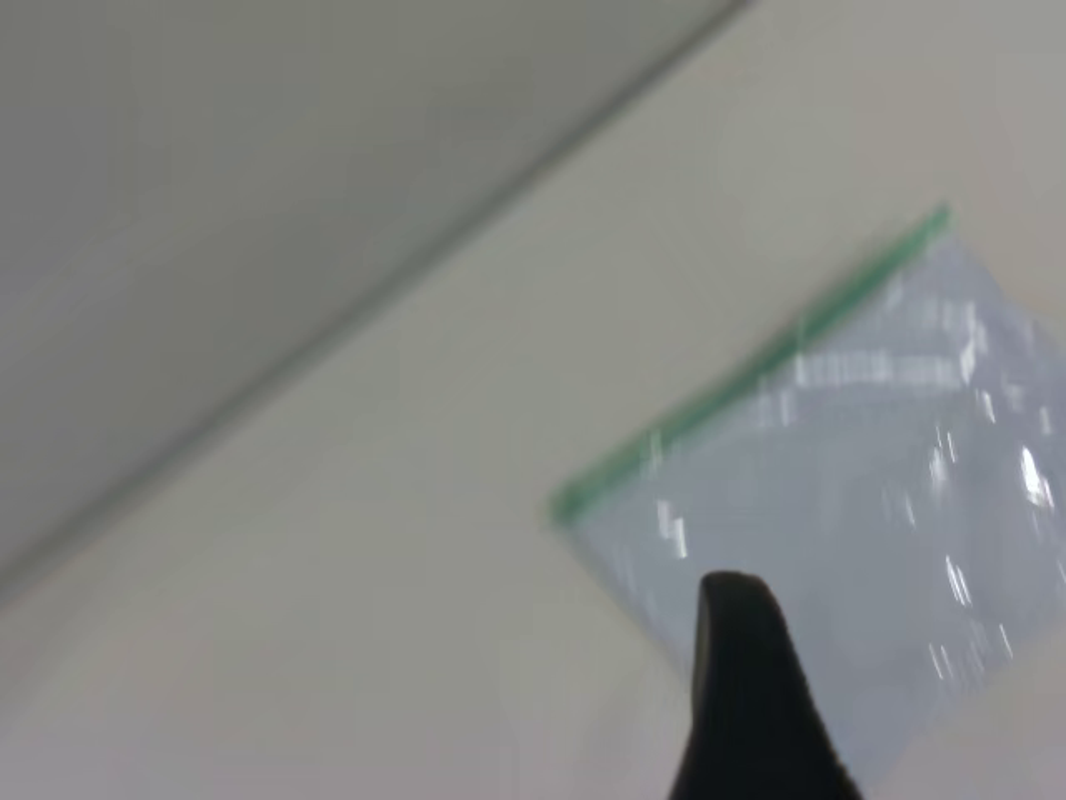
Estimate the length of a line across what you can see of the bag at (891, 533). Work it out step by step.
Physical size ≈ 22.0 cm
Opposite edges: (748, 362), (1001, 666)
Size in the image = √((1001 - 748)² + (666 - 362)²) = 396 px
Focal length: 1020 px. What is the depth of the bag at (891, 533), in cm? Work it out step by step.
Depth = focal length × physical size / size in the image = 1020 × 22.0 / 396 = 56.7 cm
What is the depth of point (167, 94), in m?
0.429
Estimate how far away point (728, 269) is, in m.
0.651
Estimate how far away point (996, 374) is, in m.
0.630
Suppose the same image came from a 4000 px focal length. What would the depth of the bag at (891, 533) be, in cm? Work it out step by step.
Depth = focal length × physical size / size in the image = 4000 × 22.0 / 396 = 222.2 cm
